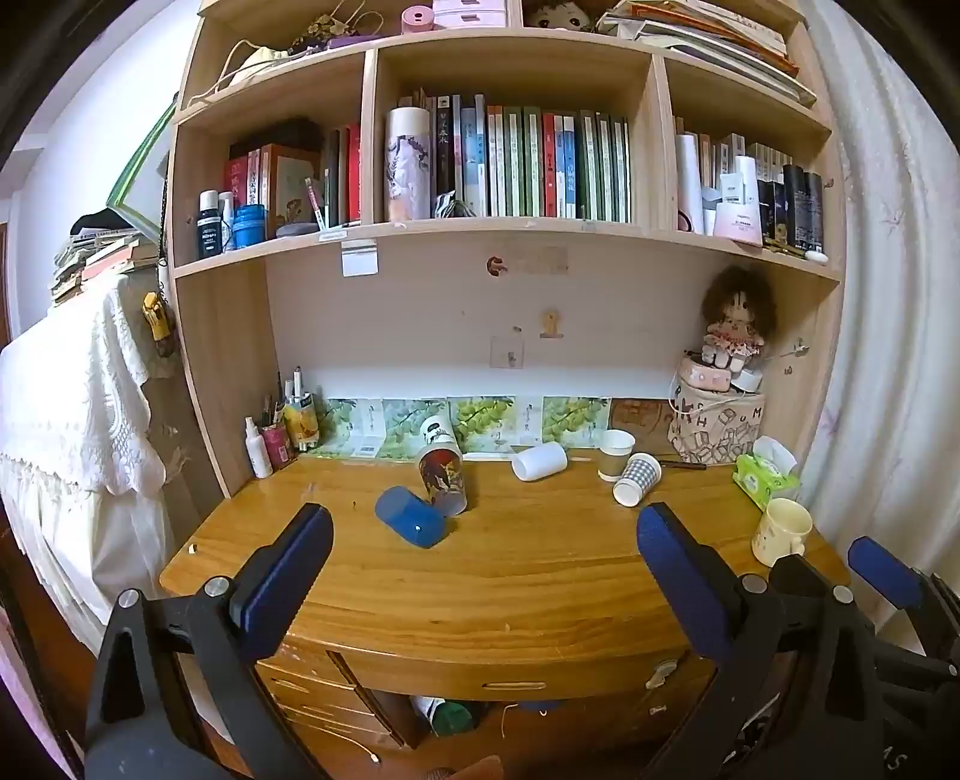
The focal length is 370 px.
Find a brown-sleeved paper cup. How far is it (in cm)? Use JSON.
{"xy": [615, 453], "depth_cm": 64.9}
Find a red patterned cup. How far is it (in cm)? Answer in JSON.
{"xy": [444, 480], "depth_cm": 61.4}
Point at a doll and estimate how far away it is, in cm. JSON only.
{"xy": [736, 332], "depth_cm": 62.8}
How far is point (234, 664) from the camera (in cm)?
4.4
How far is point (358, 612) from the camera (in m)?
0.406
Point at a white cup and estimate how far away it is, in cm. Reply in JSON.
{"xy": [539, 462], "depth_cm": 67.7}
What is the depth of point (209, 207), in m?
0.460
